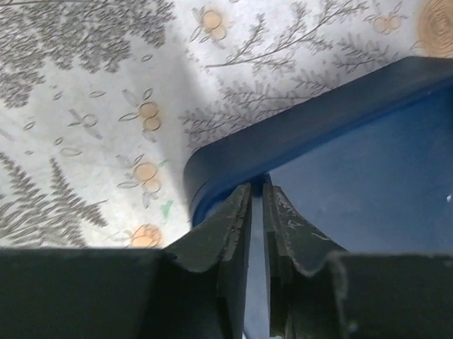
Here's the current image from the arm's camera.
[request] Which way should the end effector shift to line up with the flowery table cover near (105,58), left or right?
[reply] left
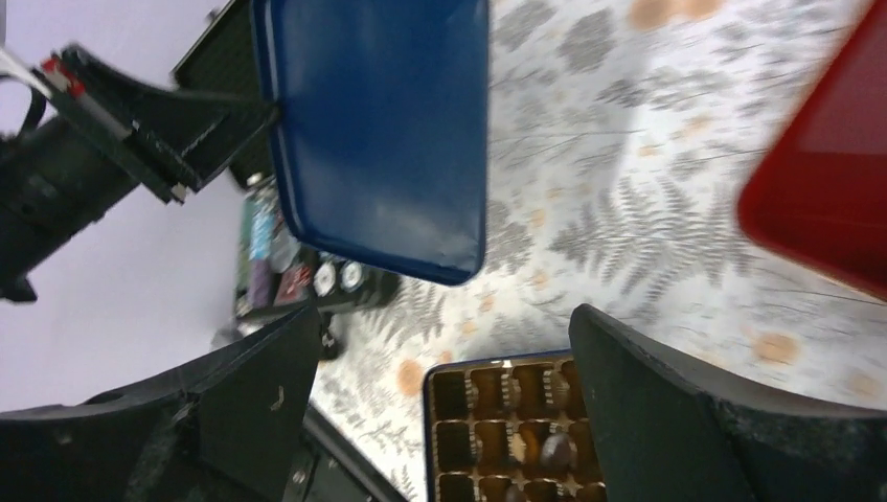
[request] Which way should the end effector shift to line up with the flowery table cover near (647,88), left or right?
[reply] right
